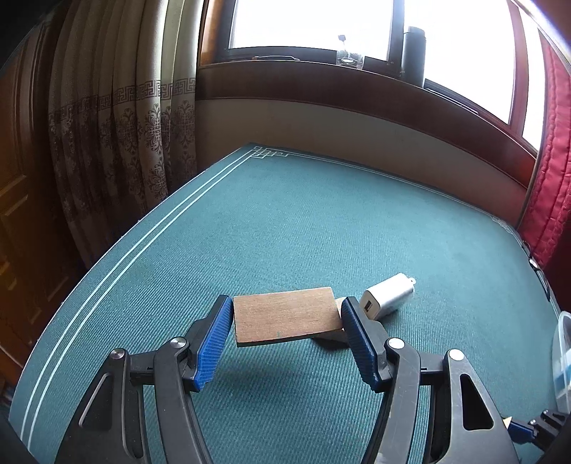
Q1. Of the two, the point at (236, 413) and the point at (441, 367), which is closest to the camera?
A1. I'd say the point at (441, 367).

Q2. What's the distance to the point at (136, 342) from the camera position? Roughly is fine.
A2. Roughly 13 cm from the viewpoint.

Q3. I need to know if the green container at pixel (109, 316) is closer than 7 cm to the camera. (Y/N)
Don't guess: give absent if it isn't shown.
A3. absent

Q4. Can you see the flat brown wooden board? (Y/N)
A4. Y

